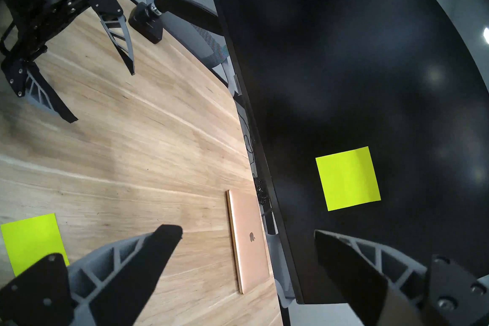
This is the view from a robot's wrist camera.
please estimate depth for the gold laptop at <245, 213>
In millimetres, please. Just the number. 679
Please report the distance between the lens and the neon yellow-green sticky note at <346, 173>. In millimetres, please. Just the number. 288
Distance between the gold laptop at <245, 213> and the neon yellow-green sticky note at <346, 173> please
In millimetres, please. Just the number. 438
